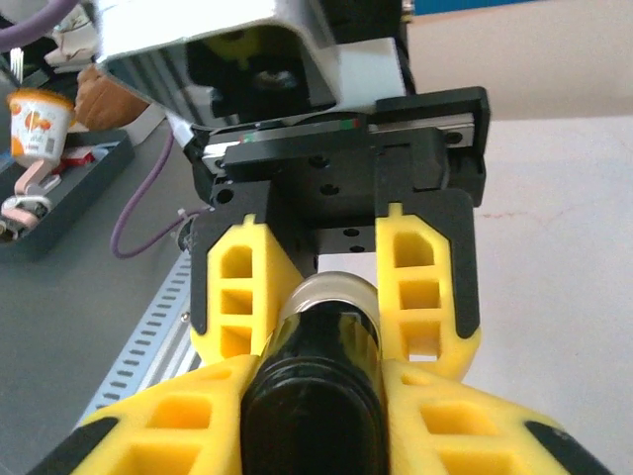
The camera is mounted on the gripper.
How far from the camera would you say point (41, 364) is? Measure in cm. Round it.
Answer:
It's roughly 39 centimetres from the lens.
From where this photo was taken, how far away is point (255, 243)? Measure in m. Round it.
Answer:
0.12 metres, roughly.
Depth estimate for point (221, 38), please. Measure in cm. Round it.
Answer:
It's 7 centimetres away.
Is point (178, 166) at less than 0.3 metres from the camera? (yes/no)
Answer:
no
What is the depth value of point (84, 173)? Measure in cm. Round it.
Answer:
Roughly 64 centimetres.
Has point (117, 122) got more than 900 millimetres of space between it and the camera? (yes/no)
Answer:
no
